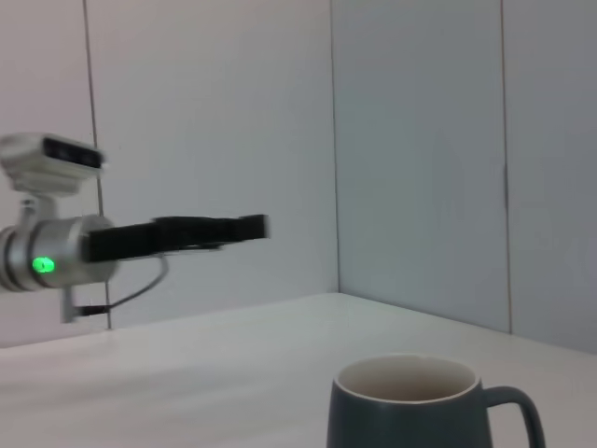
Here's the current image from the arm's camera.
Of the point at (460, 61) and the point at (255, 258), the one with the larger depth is the point at (255, 258).
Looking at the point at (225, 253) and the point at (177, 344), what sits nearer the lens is the point at (177, 344).
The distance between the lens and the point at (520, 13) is sixty-six centimetres.
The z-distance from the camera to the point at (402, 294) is ninety centimetres.
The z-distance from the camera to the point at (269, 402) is fifty-two centimetres.
